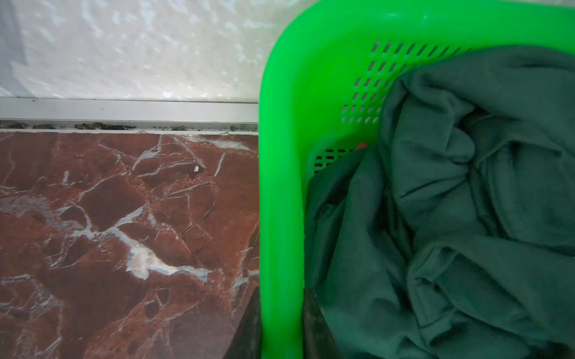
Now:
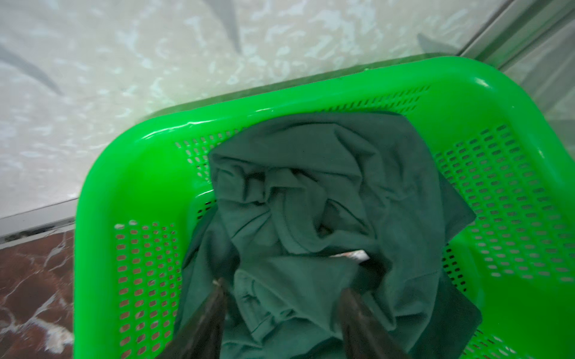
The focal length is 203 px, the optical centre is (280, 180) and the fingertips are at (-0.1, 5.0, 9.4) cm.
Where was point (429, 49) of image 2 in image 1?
out of view
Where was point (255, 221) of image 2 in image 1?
[440, 183]
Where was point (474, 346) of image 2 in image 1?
out of view
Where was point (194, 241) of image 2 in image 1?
[325, 190]
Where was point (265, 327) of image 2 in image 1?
[443, 325]
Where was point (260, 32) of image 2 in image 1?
out of view
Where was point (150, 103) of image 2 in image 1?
out of view
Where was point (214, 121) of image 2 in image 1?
[455, 22]
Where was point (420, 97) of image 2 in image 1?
out of view
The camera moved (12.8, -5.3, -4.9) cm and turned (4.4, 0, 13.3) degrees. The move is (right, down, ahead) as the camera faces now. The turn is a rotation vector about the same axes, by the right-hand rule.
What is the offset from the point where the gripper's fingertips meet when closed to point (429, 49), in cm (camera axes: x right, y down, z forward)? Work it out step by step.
Same point in image 1: out of view, so can't triangulate
Depth ~ 19.9 cm
Right of the camera ~ 14.8 cm
Down from the camera ~ -12.1 cm
Offset = (right, down, depth) - fingertips = (14.8, -12.1, 19.9) - (-0.1, 5.0, 9.4) = (14.9, -17.1, 10.5) cm
Would closing now pinch that exact spot? no
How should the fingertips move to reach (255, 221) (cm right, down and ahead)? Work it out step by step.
Same point in image 1: (440, 183)
Lens distortion: small
Corrected for the turn = (440, 183) rotated by (-4.4, 0, -13.3) degrees = (438, 162)
Parallax in x = 438 - 255 = 183 px
Pixels from centre = 438 - 280 = 158 px
Depth = (focal length * move right - pixels from centre * move ahead) / parallax = (203 * 12.8 - 158 * (-4.9)) / 183 = (2598.4 - (-774.2)) / 183 = 3372.6 / 183 = 18.4 cm
Right of the camera ~ -2.2 cm
Down from the camera ~ 3.5 cm
Offset = (right, down, depth) - fingertips = (-2.2, 3.5, 18.4) - (-0.1, 5.0, 9.4) = (-2.1, -1.5, 9.0) cm
Would closing now pinch that exact spot? no
